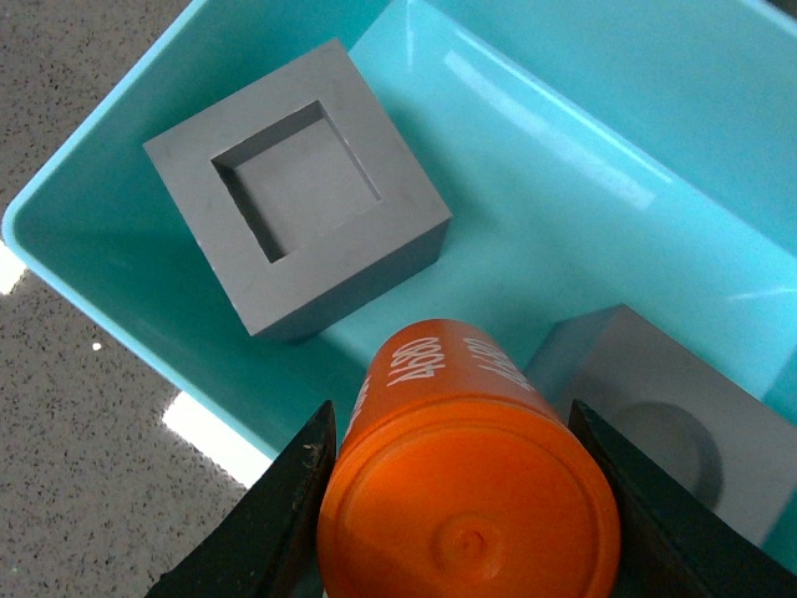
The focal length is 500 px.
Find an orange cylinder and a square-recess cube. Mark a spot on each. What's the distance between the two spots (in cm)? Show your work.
Orange cylinder: pixel (463, 492), depth ≈ 7.1 cm
Square-recess cube: pixel (311, 208), depth ≈ 20.6 cm
Offset in the image plane ≈ 8.1 cm
Depth offset = 20.6 − 7.1 = 13.5 cm
Total distance = √(offset in the image plane² + depth offset²) = √(8.1² + 13.5²) = 15.7 cm
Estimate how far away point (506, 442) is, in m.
0.070
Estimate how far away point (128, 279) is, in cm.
20.7
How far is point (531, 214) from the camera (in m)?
0.274
